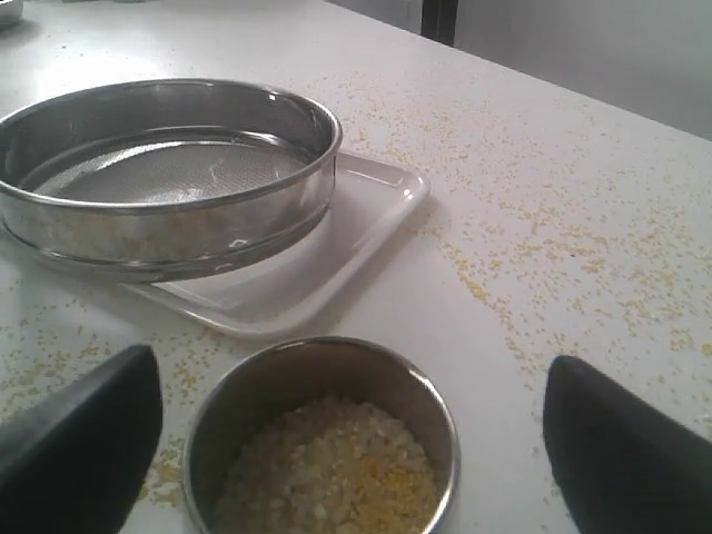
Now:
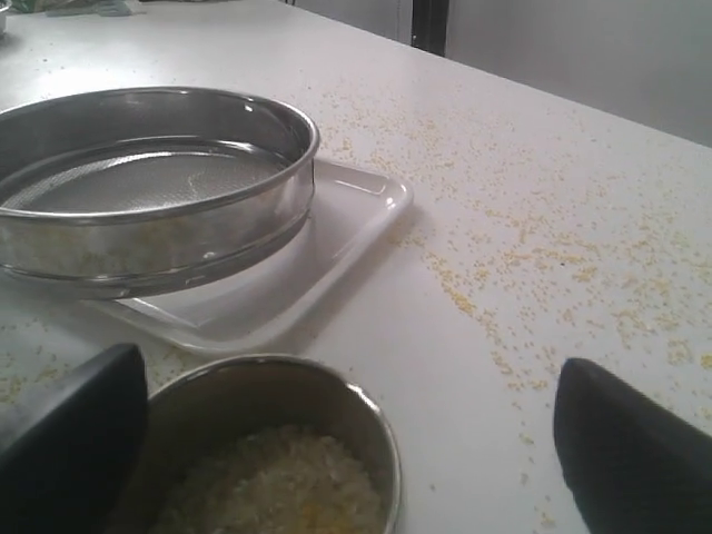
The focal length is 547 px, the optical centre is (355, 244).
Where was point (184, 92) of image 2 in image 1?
[209, 84]
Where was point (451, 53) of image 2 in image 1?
[460, 43]
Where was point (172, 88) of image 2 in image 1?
[197, 80]
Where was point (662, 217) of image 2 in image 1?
[669, 211]
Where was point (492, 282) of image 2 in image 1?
[505, 271]
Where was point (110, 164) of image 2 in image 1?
[136, 152]
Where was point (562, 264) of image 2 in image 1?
[572, 255]
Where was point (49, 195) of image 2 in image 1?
[80, 181]
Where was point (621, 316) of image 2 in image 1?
[628, 305]
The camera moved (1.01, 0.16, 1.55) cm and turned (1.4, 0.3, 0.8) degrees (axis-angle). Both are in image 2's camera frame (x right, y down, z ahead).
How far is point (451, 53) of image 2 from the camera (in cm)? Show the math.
Same point in image 1: (460, 43)
Lens distortion: small
With the camera's turn undone = (460, 43) rotated by (-1.4, -0.3, -0.8) degrees = (453, 57)
Shift in y = 57 - 53 = 4 px, too small to triangulate
Depth ~ 118.6 cm
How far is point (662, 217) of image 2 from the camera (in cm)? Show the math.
Same point in image 1: (669, 211)
Lens distortion: small
With the camera's turn undone = (669, 211) rotated by (-1.4, -0.3, -0.8) degrees = (664, 220)
Shift in y = 220 - 217 = 3 px, too small to triangulate
Depth ~ 36.7 cm
